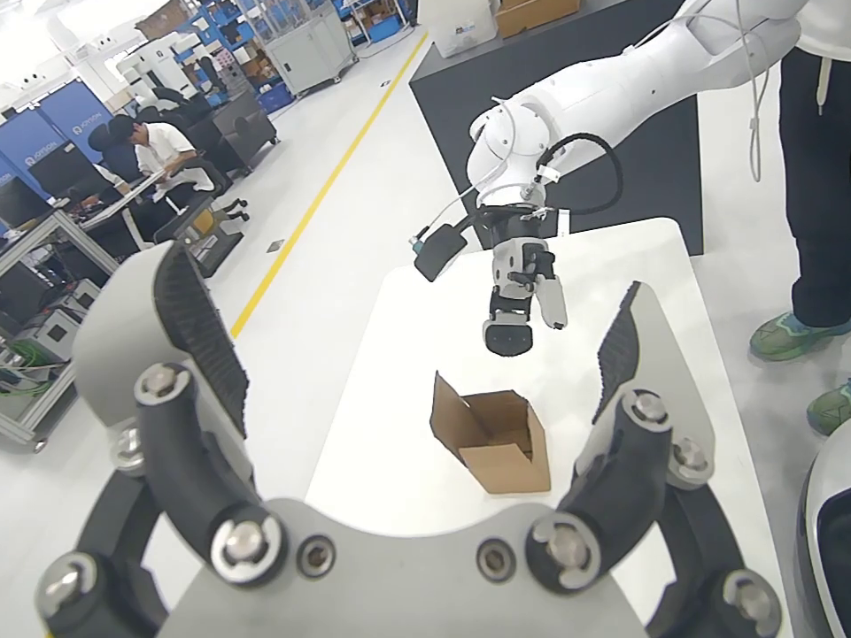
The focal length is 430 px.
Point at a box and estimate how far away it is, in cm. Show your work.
Location: (512, 431)
Edge pixels: (480, 484), (502, 391)
Size in pixels = √((502 - 480)² + (484 - 391)²) = 96 px
Physical size ≈ 11.6 cm
Distance from the camera = focal length · physical size / size in pixels = 430 · 11.6 / 96 = 52.0 cm
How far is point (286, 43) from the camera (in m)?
5.868
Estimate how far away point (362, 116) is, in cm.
432.3
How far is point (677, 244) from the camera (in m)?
0.690
